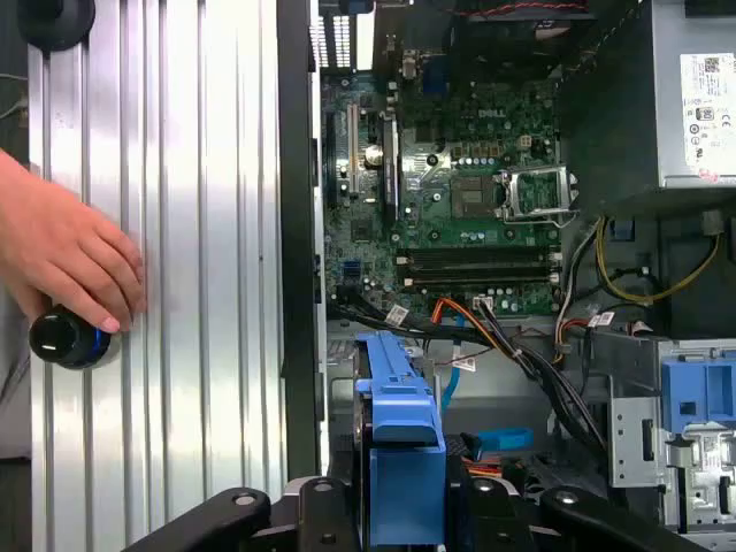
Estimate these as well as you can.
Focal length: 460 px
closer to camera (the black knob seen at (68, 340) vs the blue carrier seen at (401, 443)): the blue carrier
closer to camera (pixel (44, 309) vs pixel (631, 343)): pixel (631, 343)
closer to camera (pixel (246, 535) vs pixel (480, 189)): pixel (246, 535)
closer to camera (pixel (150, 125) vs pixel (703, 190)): pixel (703, 190)
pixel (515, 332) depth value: 45.6 cm
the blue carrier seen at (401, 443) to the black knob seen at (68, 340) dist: 39.7 cm
